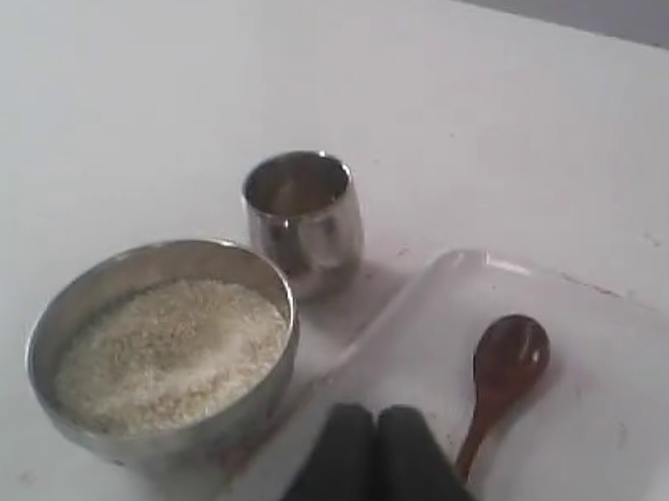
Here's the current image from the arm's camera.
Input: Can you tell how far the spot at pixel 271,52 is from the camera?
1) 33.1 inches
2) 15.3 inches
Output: 1
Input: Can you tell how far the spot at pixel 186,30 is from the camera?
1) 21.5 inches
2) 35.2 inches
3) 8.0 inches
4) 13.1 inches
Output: 2
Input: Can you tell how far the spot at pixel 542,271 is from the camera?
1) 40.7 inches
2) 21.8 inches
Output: 2
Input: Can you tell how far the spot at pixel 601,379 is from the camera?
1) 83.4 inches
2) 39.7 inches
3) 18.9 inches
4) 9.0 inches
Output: 3
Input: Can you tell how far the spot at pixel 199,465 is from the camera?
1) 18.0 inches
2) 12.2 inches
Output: 1
